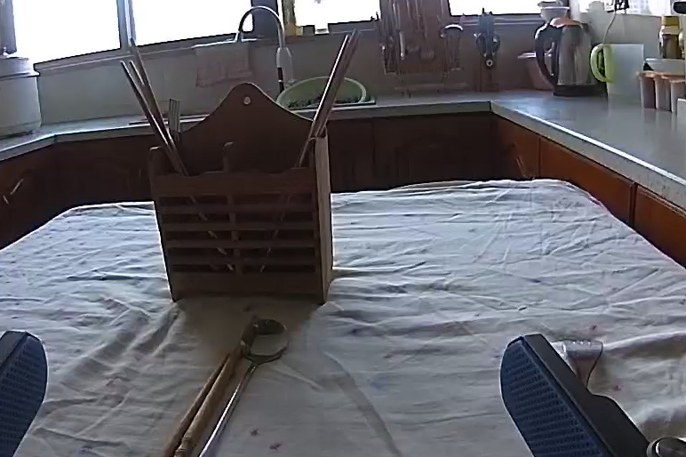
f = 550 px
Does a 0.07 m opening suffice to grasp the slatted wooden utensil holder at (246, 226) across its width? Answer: no
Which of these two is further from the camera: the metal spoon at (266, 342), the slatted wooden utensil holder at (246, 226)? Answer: the slatted wooden utensil holder
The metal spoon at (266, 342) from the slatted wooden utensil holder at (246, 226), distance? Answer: 11.6 cm
